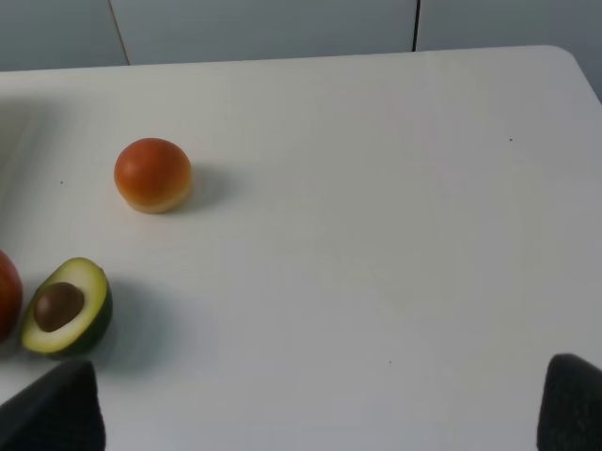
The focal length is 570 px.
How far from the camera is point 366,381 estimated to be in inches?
15.42

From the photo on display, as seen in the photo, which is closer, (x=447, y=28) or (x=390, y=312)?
(x=390, y=312)

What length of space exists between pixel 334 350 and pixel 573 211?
0.24m

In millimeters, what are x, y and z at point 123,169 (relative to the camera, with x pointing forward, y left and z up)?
(470, 146, 47)

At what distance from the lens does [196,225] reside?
484 mm

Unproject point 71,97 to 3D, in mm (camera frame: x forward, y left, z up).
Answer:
(603, 241, 135)

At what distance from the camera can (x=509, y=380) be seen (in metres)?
0.39

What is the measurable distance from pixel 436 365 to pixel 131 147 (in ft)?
0.97

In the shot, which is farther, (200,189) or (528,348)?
(200,189)

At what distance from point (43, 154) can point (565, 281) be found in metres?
0.47

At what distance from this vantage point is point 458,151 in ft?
1.75

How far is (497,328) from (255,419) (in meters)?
0.18

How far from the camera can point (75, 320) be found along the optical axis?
1.265 ft

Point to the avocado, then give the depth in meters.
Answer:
(92, 317), 0.385 meters

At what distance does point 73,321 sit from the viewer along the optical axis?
38.6 centimetres

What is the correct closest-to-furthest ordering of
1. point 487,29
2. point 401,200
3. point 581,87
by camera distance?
point 401,200 → point 581,87 → point 487,29

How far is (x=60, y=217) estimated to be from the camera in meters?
0.49

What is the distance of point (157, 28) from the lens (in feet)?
2.33
